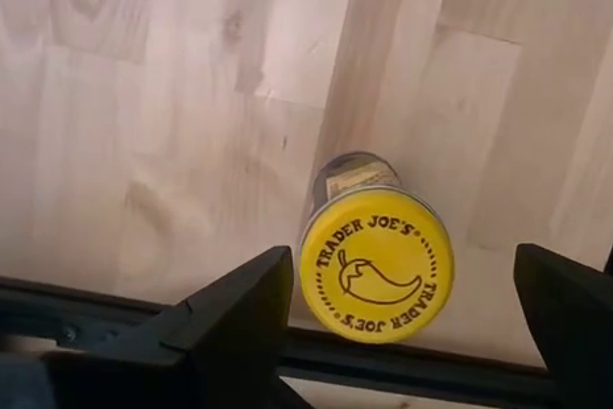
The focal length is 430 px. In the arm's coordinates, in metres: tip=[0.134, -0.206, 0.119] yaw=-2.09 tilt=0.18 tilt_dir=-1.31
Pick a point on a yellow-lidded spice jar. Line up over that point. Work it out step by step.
Yellow-lidded spice jar: at (373, 264)
Where the gripper would land: (383, 240)
Error right in the picture ≈ -0.003 m
Error up in the picture ≈ -0.007 m
Picture right, in the arm's axes = (cos(yaw), sin(yaw)) = (cos(-2.09), sin(-2.09)) = (-0.496, -0.868)
Picture up, in the arm's axes = (-sin(yaw), cos(yaw)) = (0.868, -0.496)
Move = error right × picture right + error up × picture up = -0.003 × (-0.496, -0.868) + (-0.007) × (0.868, -0.496) = (-0.005, 0.006) m
Goal = tip + move = (0.134, -0.206) + (-0.005, 0.006) = (0.129, -0.200) m
Distance to move = √((-0.005)² + 0.006²) = 0.008 m
Lined up already (within 0.02 m)? 0.008 < 0.02, so yes
